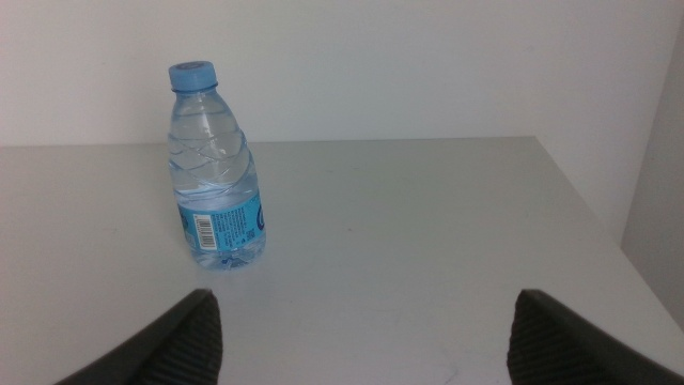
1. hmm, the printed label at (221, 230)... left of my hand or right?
left
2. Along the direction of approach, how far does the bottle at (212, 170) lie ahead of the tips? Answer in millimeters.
246
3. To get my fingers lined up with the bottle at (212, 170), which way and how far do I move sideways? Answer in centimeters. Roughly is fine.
left 10
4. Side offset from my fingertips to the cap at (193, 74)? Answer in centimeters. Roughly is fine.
left 11
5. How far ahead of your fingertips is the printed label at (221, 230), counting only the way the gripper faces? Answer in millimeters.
250
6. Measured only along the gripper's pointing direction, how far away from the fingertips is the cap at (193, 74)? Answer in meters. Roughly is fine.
0.24
